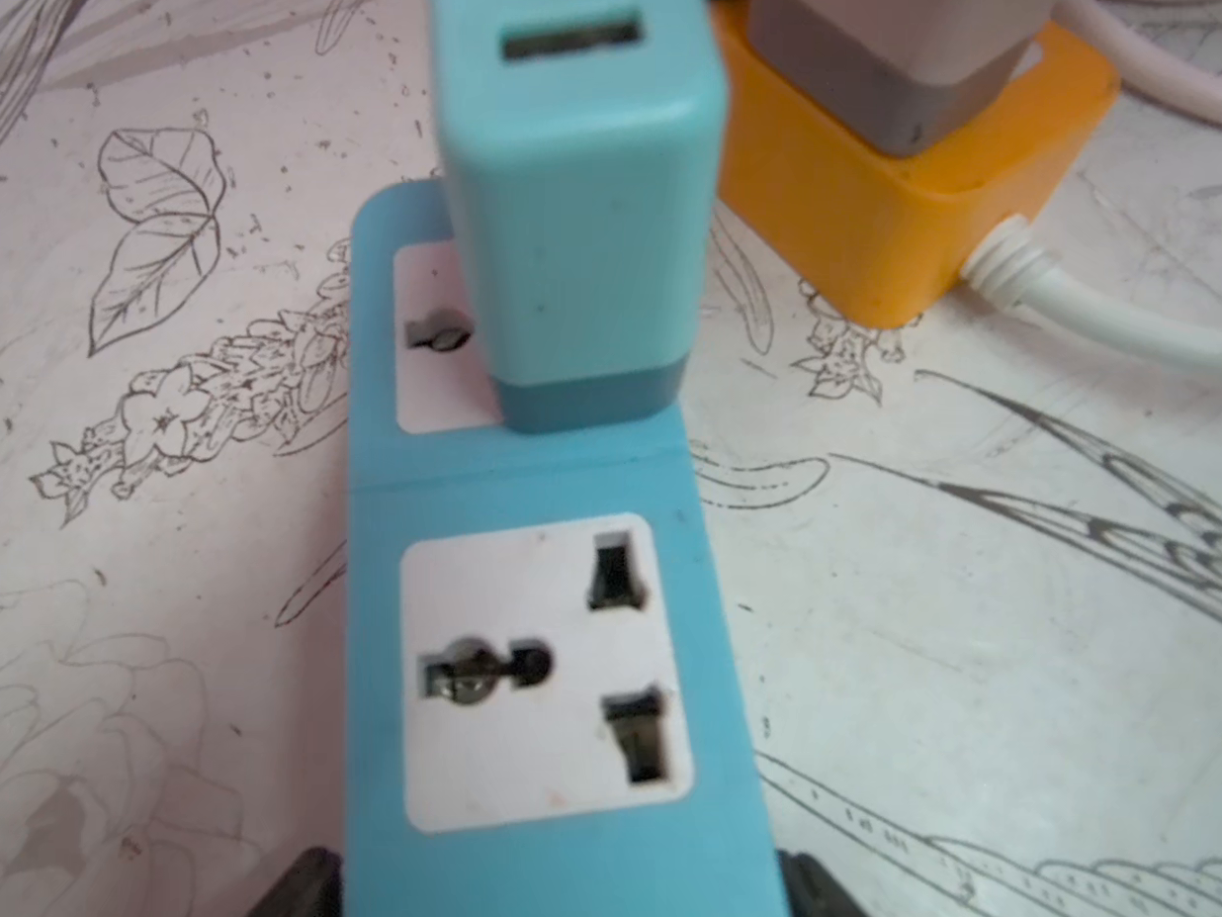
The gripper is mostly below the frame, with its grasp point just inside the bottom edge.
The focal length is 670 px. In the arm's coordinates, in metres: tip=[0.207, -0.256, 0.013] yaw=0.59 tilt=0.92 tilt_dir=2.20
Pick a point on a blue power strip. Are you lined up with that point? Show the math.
Blue power strip: at (548, 671)
Where the gripper would land if lowered straight down: (563, 887)
Error right in the picture ≈ 0.000 m
Error up in the picture ≈ 0.022 m
Picture right, in the arm's axes = (cos(yaw), sin(yaw)) = (cos(0.59), sin(0.59)) = (0.831, 0.556)
Picture up, in the arm's axes = (-sin(yaw), cos(yaw)) = (-0.556, 0.831)
Move = error right × picture right + error up × picture up = 0.000 × (0.831, 0.556) + 0.022 × (-0.556, 0.831) = (-0.012, 0.018) m
Target = tip + move = (0.207, -0.256) + (-0.012, 0.018) = (0.195, -0.238) m
Length of the move = √((-0.012)² + 0.018²) = 0.022 m
Lined up (within 0.02 m)? 0.022 ≥ 0.02, so no
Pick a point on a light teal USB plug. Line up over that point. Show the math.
Light teal USB plug: at (577, 237)
Where the gripper would land if lowered straight down: (563, 887)
Error right in the picture ≈ 0.004 m
Error up in the picture ≈ 0.051 m
Picture right, in the arm's axes = (cos(yaw), sin(yaw)) = (cos(0.59), sin(0.59)) = (0.831, 0.556)
Picture up, in the arm's axes = (-sin(yaw), cos(yaw)) = (-0.556, 0.831)
Move = error right × picture right + error up × picture up = 0.004 × (0.831, 0.556) + 0.051 × (-0.556, 0.831) = (-0.025, 0.045) m
Target = tip + move = (0.207, -0.256) + (-0.025, 0.045) = (0.182, -0.211) m
Length of the move = √((-0.025)² + 0.045²) = 0.051 m
Already lined up (within 0.02 m)? 0.051 ≥ 0.02, so no
